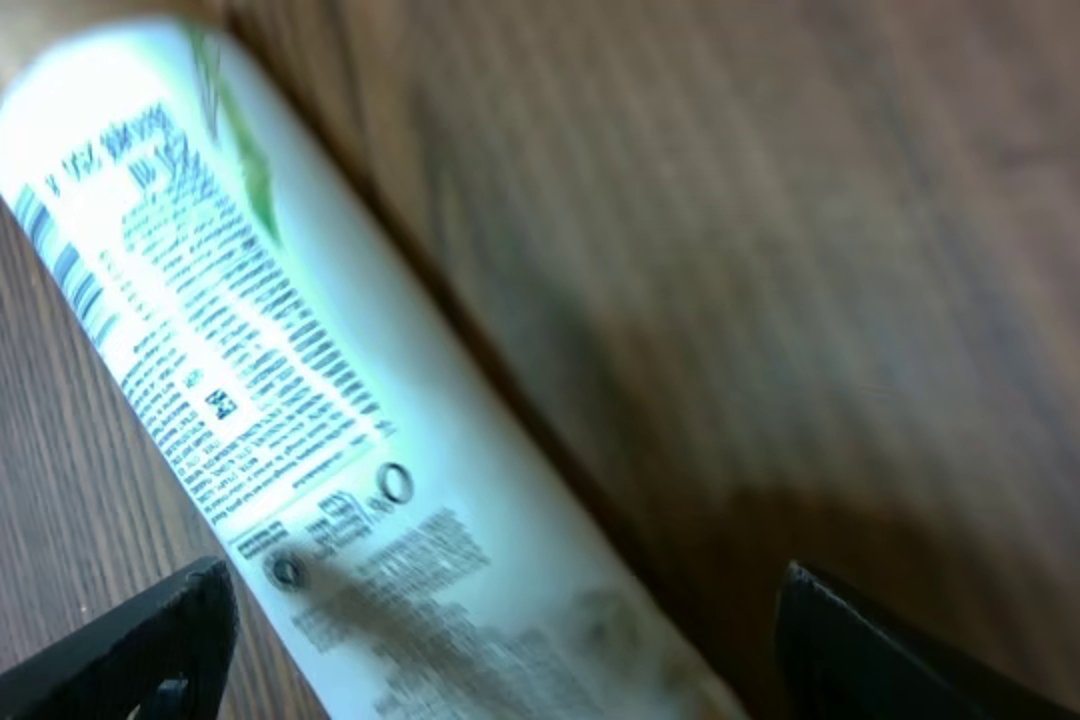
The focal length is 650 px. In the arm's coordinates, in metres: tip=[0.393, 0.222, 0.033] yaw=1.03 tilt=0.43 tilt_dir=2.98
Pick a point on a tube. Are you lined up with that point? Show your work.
Tube: at (457, 603)
Where the gripper would land: (503, 589)
Error right in the picture ~ -0.007 m
Error up in the picture ~ -0.003 m
Picture right, in the arm's axes = (cos(yaw), sin(yaw)) = (cos(1.03), sin(1.03)) = (0.515, 0.857)
Picture up, in the arm's axes = (-sin(yaw), cos(yaw)) = (-0.857, 0.515)
Move = error right * picture right + error up * picture up = -0.007 * (0.515, 0.857) + (-0.003) * (-0.857, 0.515) = (-0.001, -0.008) m
Target = tip + move = (0.393, 0.222) + (-0.001, -0.008) = (0.392, 0.214) m
Distance to move = sqrt((-0.001)**2 + (-0.008)**2) = 0.008 m
Lined up (within 0.02 m)? 0.008 < 0.02, so yes
